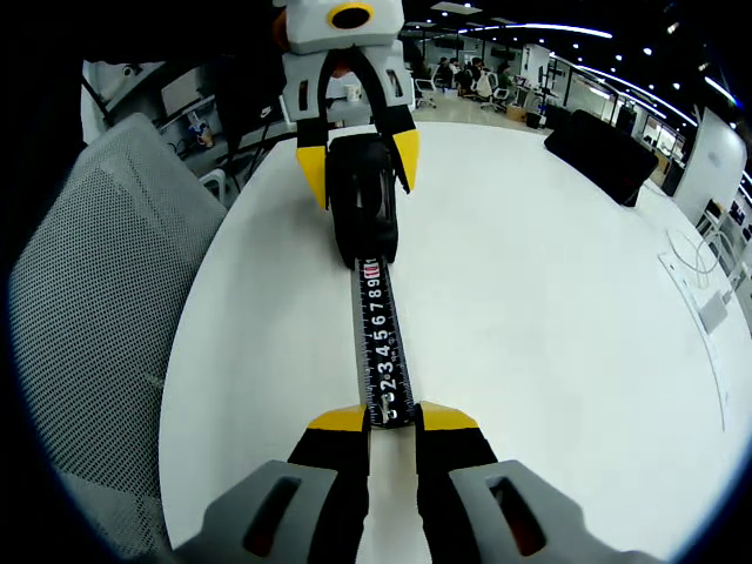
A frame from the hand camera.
Q1. Confirm or deny: the tape measure @ (x=388, y=390) is wider than 5cm.
A1. no

